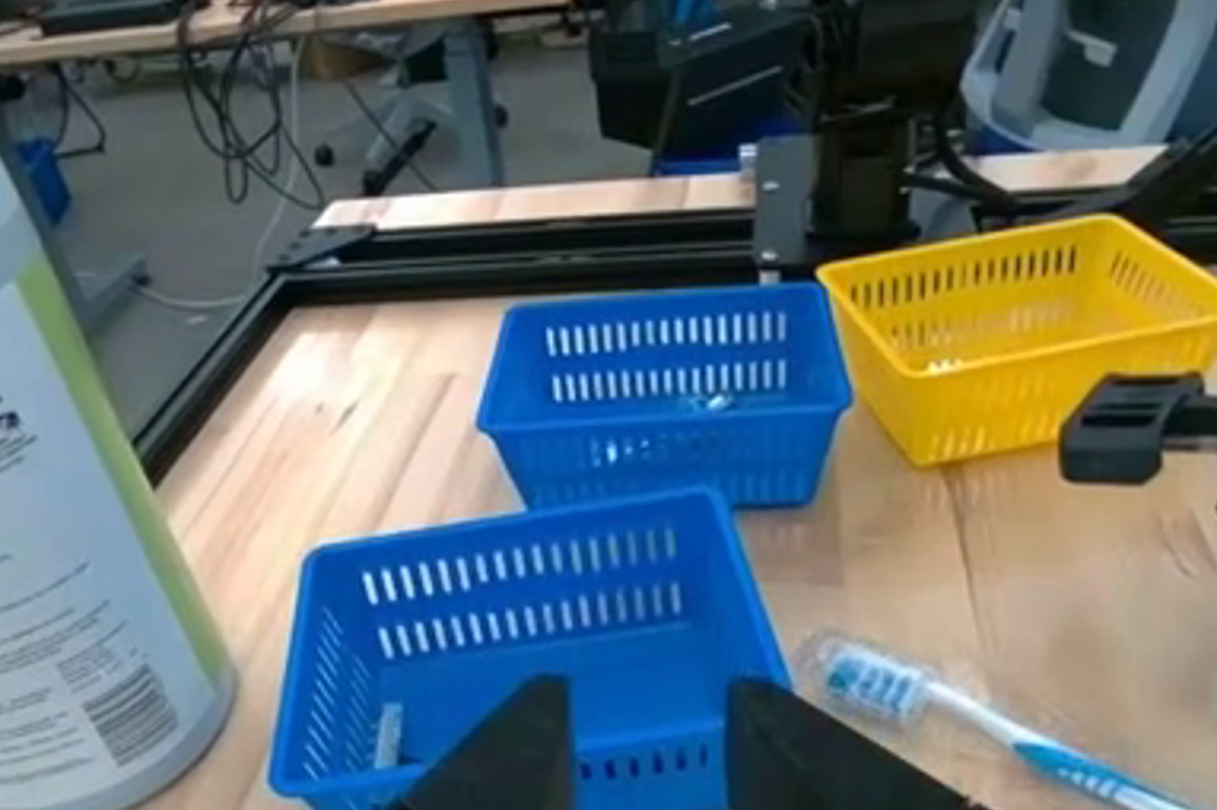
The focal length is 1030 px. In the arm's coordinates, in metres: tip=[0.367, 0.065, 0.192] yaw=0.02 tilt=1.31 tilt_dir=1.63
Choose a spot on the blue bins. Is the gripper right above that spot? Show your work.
Blue bins: pixel (535, 621)
Going straight down, the gripper lands: below the picture
Gap right in the picture ≈ -0.042 m
Gap up in the picture ≈ 0.229 m
Picture right, in the arm's axes = (cos(yaw), sin(yaw)) = (cos(0.02), sin(0.02)) = (1.000, 0.020)
Picture up, in the arm's axes = (-sin(yaw), cos(yaw)) = (-0.020, 1.000)
Move = gap right × picture right + gap up × picture up = -0.042 × (1.000, 0.020) + 0.229 × (-0.020, 1.000) = (-0.047, 0.228) m
Target = tip + move = (0.367, 0.065) + (-0.047, 0.228) = (0.320, 0.293) m
Length of the move = √((-0.047)² + 0.228²) = 0.233 m
Lined up (within 0.02 m)? 0.233 ≥ 0.02, so no
